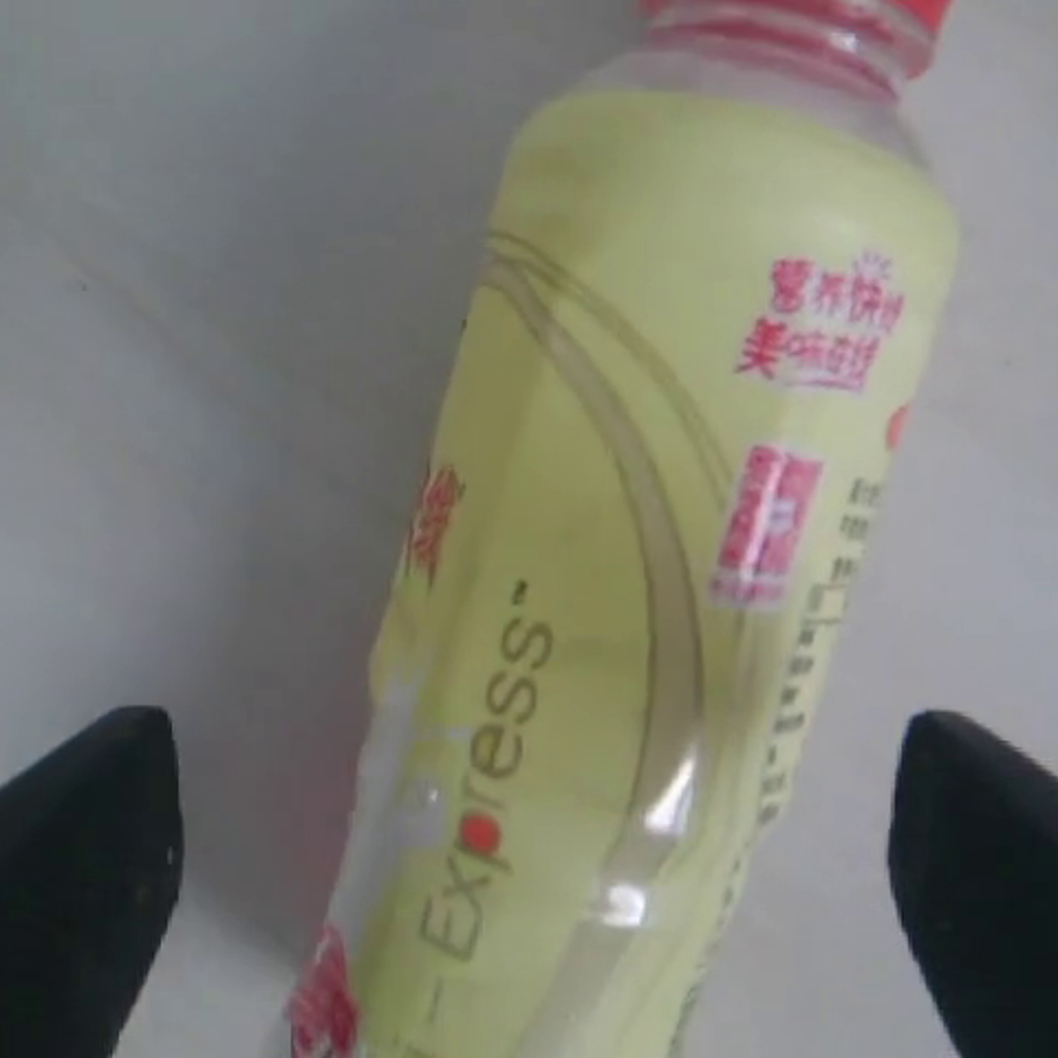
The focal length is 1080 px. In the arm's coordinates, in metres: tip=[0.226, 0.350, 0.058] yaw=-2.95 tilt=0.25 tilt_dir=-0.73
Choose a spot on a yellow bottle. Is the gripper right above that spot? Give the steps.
Yellow bottle: at (651, 574)
Spot straight below the gripper: (563, 738)
Gap right in the image ≈ 0.009 m
Gap up in the image ≈ 0.022 m
Image right, in the arm's axes = (cos(yaw), sin(yaw)) = (cos(-2.95), sin(-2.95)) = (-0.982, -0.190)
Image up, in the arm's axes = (-sin(yaw), cos(yaw)) = (0.190, -0.982)
Move = gap right × image right + gap up × image up = 0.009 × (-0.982, -0.190) + 0.022 × (0.190, -0.982) = (-0.005, -0.023) m
Target = tip + move = (0.226, 0.350) + (-0.005, -0.023) = (0.221, 0.327) m
Distance to move = √((-0.005)² + (-0.023)²) = 0.024 m
Lined up (within 0.02 m)? 0.024 ≥ 0.02, so no
